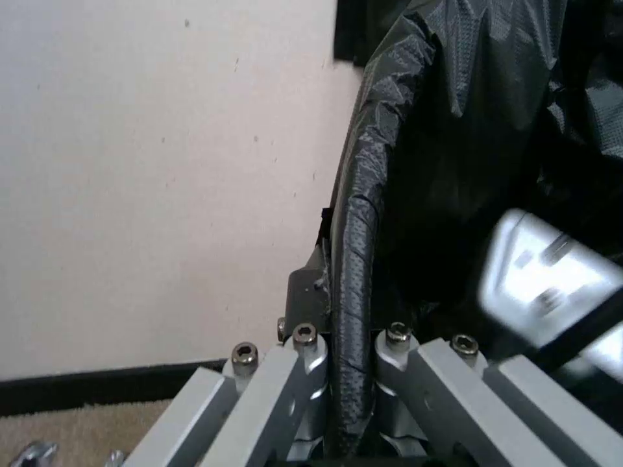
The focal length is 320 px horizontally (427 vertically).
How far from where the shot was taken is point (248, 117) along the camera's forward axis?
38.8 centimetres

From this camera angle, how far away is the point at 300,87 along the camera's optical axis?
1.260 ft

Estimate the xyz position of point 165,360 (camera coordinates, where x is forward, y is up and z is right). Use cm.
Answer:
(50.7, -15.0, -23.7)

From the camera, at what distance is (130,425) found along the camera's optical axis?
0.490 m

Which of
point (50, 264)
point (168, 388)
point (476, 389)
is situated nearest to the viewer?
point (476, 389)

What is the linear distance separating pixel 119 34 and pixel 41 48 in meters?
0.080

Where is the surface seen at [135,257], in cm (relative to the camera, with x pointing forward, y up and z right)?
(43.4, -2.0, -24.5)

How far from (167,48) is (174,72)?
0.064 ft

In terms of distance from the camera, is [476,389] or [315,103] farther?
[315,103]

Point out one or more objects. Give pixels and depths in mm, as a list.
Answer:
- bag [353, 259]: 104 mm

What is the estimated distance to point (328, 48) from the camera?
1.220ft

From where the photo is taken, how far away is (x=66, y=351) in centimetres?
47.0

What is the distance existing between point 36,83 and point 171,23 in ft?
0.512

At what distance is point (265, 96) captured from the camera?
0.382 metres

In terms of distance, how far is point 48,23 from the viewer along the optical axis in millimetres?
321

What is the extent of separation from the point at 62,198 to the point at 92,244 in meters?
0.055

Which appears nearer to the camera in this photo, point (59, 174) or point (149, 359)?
point (59, 174)

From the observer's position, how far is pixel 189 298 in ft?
1.547
